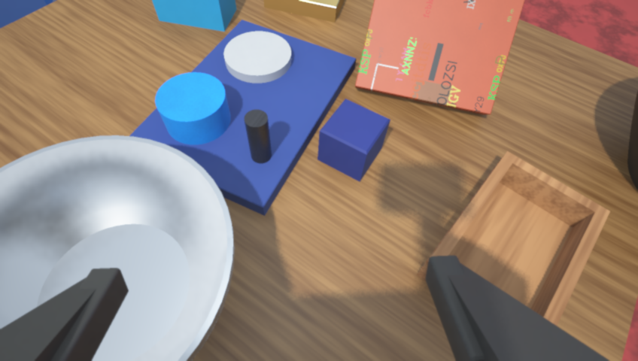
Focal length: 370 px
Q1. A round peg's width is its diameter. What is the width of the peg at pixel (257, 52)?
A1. Around 1.8 in

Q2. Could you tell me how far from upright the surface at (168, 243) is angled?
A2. Around 90 deg

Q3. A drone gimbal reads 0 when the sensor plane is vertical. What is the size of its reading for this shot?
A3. Around 58 deg

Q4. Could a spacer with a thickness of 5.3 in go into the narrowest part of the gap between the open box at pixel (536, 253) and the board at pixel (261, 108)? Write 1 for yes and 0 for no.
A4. 0

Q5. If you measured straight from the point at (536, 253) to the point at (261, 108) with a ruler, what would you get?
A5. Around 7.1 in

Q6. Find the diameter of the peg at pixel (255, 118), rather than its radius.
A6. Around 0.5 in

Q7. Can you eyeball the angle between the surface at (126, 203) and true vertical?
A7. Around 46 deg

